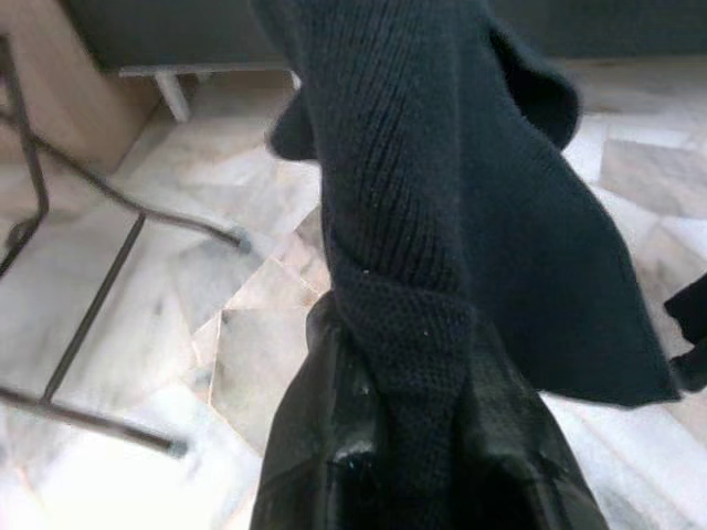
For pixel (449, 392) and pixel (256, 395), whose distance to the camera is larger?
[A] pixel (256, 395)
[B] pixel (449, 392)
A

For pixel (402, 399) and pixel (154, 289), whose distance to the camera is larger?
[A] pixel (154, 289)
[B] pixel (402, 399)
A

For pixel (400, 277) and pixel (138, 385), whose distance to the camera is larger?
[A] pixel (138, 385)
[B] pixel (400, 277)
A

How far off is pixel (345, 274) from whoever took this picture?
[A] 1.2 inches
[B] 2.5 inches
B

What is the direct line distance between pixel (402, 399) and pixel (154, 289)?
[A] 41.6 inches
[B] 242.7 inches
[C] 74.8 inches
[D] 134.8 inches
A

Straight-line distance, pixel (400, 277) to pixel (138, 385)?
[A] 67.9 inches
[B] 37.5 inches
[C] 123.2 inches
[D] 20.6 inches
B

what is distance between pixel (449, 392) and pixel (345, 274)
0.8 inches

